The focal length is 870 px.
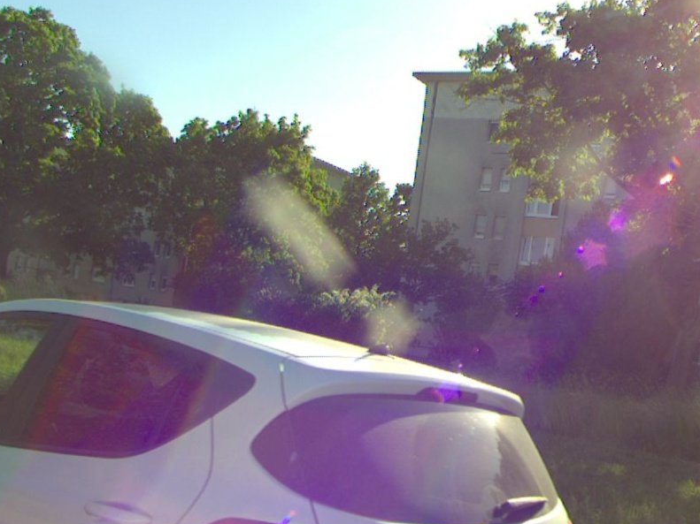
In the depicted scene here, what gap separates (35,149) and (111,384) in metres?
50.3

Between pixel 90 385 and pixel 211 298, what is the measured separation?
189ft

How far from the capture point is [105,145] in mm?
55620

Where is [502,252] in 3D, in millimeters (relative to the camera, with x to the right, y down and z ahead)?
(8676, -535, 48945)

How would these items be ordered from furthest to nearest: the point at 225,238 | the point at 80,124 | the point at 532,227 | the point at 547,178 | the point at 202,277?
1. the point at 202,277
2. the point at 80,124
3. the point at 225,238
4. the point at 532,227
5. the point at 547,178

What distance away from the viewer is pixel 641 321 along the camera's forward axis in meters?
32.2

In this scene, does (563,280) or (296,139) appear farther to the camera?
(296,139)

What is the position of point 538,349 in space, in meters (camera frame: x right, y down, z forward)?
(6.82, 3.04, 30.88)

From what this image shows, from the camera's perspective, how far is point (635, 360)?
3099 cm

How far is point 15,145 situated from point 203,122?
38.6 ft

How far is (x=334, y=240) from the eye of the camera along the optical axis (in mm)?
70072

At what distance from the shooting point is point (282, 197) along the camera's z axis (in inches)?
2200

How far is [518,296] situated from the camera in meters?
32.5

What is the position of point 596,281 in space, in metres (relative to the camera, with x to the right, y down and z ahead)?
(9.01, 0.65, 31.12)

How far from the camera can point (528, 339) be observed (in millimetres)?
31192

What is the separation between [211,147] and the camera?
2258 inches

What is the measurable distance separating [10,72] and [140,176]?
8.13 meters

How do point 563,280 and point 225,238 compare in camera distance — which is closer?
point 563,280

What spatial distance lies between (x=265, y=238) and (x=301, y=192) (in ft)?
15.5

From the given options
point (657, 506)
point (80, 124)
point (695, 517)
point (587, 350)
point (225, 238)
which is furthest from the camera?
point (80, 124)

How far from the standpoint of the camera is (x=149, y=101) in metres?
58.0

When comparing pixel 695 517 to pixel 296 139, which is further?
pixel 296 139

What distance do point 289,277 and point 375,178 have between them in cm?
1573
